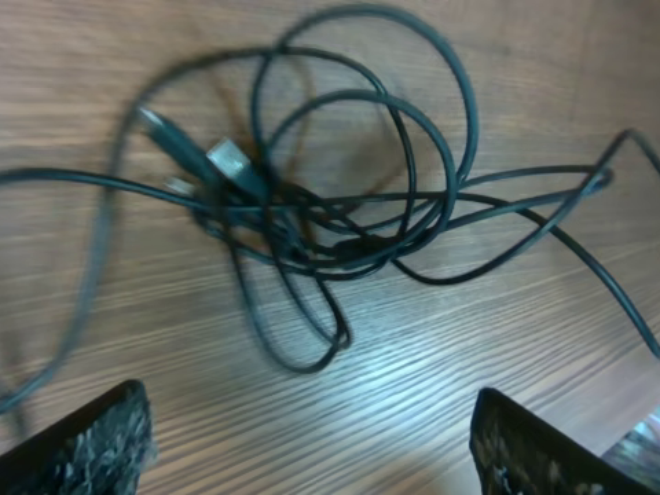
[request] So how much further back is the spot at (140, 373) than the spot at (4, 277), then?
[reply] ~3.8 cm
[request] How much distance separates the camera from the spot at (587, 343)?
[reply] ~46.5 cm
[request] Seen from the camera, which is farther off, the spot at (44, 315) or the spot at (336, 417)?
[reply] the spot at (336, 417)
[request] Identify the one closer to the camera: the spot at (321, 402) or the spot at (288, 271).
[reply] the spot at (288, 271)
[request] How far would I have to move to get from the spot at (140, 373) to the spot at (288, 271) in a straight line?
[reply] ~8.2 cm
